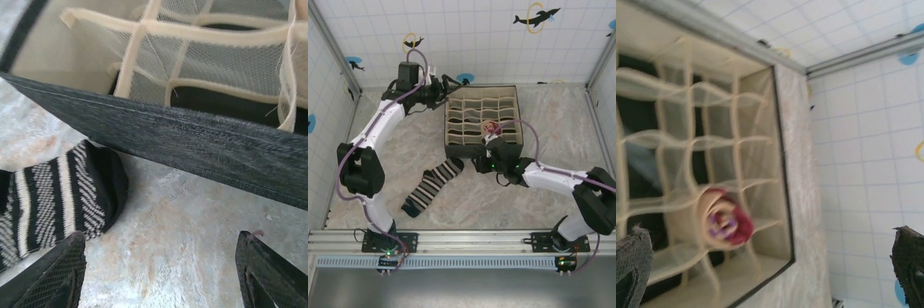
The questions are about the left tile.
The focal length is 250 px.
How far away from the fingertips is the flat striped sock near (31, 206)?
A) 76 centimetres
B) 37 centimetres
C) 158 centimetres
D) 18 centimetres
D)
